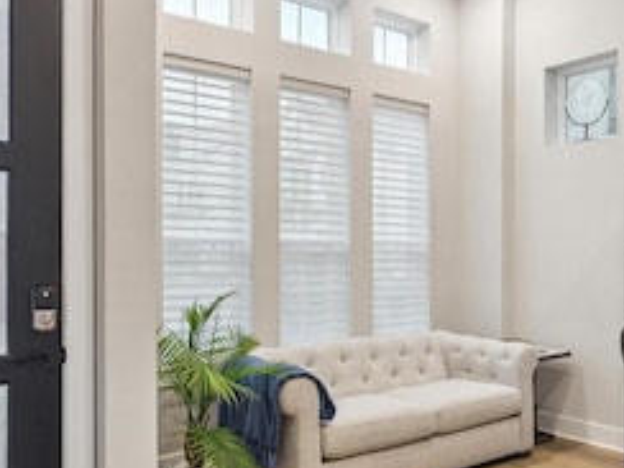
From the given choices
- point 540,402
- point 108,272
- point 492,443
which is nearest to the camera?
point 108,272

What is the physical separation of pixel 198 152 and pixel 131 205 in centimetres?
170

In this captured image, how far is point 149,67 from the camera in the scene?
8.31ft

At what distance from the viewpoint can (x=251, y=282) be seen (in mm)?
4262

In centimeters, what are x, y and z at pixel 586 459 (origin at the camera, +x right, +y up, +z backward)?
(181, -148, -409)

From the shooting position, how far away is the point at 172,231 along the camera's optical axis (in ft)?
13.2

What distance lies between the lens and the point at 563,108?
4817 mm

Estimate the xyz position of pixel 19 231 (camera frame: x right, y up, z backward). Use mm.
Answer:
(-1014, 4, -2374)

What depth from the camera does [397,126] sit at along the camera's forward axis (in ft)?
16.5

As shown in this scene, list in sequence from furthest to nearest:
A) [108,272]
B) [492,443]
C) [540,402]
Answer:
[540,402] > [492,443] > [108,272]

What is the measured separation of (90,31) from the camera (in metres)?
2.52

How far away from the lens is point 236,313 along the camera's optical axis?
4.22 metres

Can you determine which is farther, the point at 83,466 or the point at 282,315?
the point at 282,315

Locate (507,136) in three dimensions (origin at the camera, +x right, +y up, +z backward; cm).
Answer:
(153, 74, -495)

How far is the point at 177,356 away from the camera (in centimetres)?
334

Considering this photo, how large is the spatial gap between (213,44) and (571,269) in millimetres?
2888

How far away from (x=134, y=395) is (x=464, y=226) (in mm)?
3439

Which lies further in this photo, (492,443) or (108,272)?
(492,443)

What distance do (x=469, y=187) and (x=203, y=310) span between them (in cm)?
248

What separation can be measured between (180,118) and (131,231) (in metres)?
1.74

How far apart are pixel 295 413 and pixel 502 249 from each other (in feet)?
7.89

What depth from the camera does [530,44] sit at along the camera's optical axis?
4.90 meters

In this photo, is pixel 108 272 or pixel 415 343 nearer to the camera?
pixel 108 272
